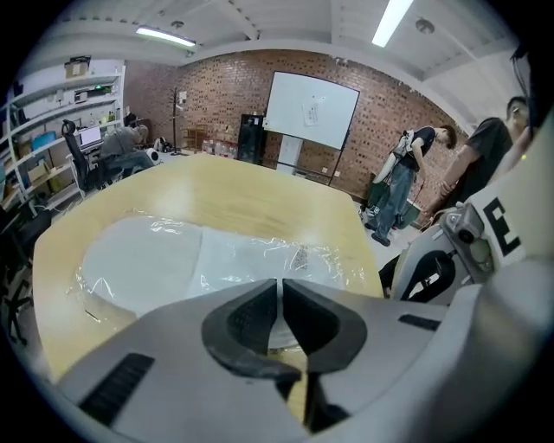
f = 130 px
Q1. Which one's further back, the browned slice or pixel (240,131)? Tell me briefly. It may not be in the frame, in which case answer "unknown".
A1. unknown

Q2. Which is farther from the spot the photo was taken from, pixel (260,157) or the whiteboard? Answer in a sentence. It may not be in the frame, in which case answer "unknown".
A2. Measured from the camera, the farther of pixel (260,157) and the whiteboard is pixel (260,157).

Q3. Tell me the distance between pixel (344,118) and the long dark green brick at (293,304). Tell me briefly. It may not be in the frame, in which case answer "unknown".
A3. unknown

Q4. Estimate the distance from the camera to pixel (201,120). Tell me briefly.
A4. The z-distance from the camera to pixel (201,120) is 2.49 m.

Q5. What's the depth of pixel (287,141) in this frame? Tell me briefly.
A5. The depth of pixel (287,141) is 2.08 m.

